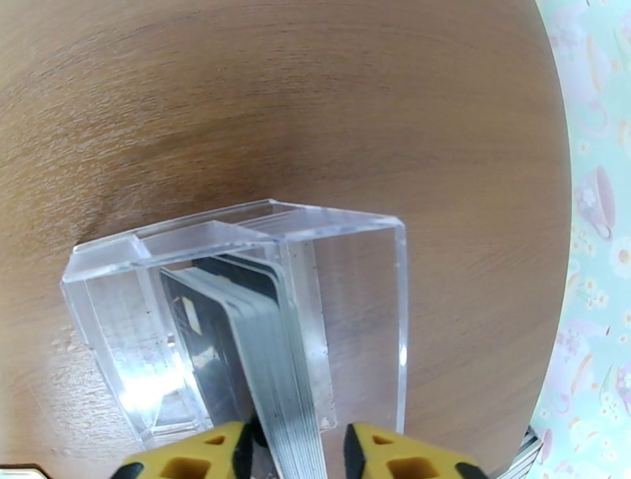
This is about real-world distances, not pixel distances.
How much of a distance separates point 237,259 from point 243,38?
98 mm

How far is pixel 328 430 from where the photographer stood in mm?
182

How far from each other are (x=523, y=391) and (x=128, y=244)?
32.1 cm

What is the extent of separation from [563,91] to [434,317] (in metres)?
0.21

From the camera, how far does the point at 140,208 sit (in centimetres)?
12.3

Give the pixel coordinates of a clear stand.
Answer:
(354, 316)

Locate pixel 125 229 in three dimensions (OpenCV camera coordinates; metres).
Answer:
(-0.077, -0.014, 0.123)

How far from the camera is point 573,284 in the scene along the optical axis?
0.27 metres

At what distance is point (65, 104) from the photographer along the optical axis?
10.0 centimetres

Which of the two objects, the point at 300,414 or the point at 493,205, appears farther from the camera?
the point at 493,205

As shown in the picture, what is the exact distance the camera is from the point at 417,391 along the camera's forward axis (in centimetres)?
19.2

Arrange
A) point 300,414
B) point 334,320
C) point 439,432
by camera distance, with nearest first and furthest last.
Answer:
point 300,414 < point 334,320 < point 439,432

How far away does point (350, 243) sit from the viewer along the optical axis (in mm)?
152

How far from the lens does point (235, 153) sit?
0.13 metres

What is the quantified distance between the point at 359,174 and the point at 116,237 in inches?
4.32

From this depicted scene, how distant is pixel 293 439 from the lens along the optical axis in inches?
3.38

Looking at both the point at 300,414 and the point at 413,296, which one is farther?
the point at 413,296

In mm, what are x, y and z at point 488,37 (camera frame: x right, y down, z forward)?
(109, -137, 140)
